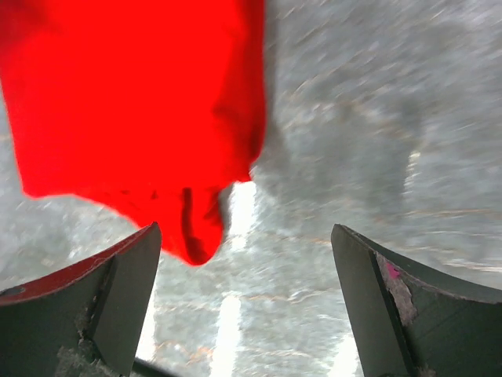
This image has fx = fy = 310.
**How far does the red cloth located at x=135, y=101 sit to either side of the jaws? Give it in cm.**
7.1 cm left

**what's the forward distance to the red cloth from the fingertips along the gripper's axis
Give it in cm.**
9.0 cm

